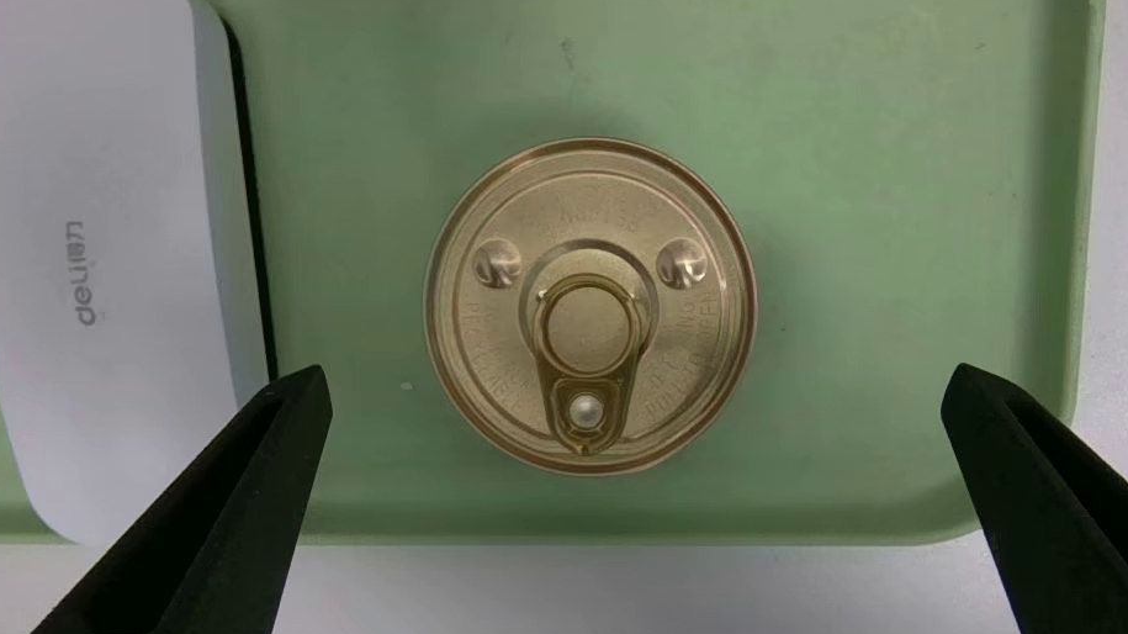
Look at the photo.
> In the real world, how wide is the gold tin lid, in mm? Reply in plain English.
The gold tin lid is roughly 66 mm across.
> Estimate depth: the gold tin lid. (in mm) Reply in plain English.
The camera is separated from the gold tin lid by 158 mm.
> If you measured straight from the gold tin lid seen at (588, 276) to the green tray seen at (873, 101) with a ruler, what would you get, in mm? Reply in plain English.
The direct distance between the gold tin lid seen at (588, 276) and the green tray seen at (873, 101) works out to 79 mm.
